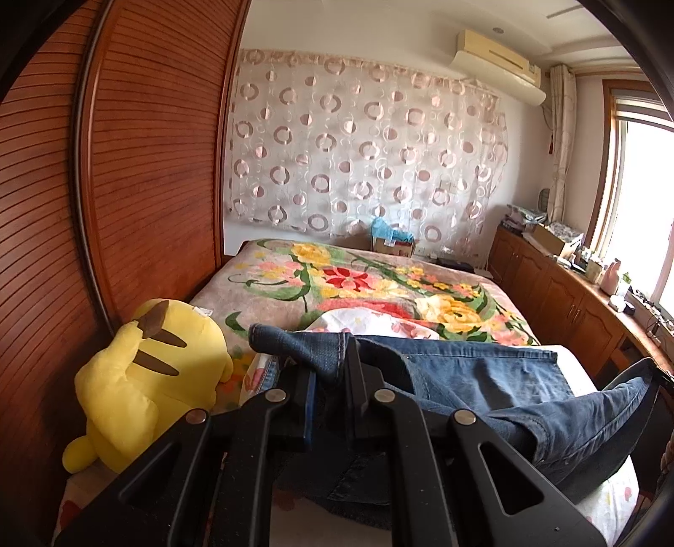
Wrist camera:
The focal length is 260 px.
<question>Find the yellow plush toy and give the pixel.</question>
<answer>column 147, row 378</answer>
